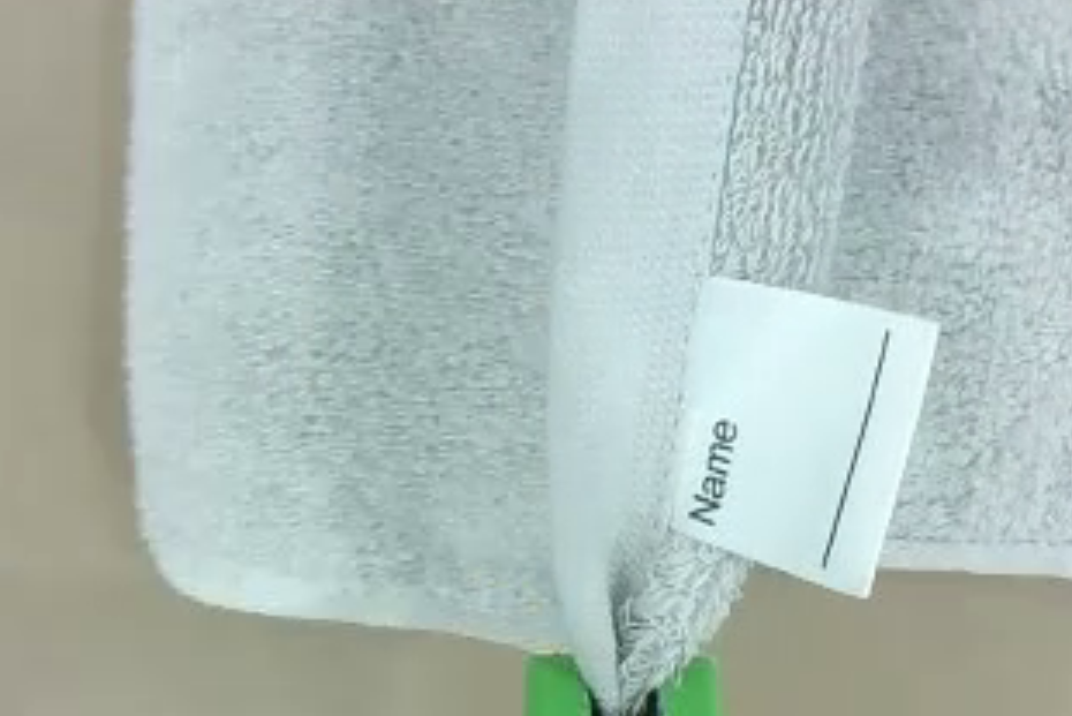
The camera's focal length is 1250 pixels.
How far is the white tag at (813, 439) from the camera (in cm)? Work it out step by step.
Real span ≈ 2.6 cm
Opposite edges: (685, 409), (904, 460)
Span in the image = √((904 - 685)² + (460 - 409)²) = 225 px
Depth = focal length · real span / span in the image = 1250 · 2.6 / 225 = 14.4 cm
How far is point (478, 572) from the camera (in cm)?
22.1
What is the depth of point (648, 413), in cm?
14.4
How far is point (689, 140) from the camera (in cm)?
14.6
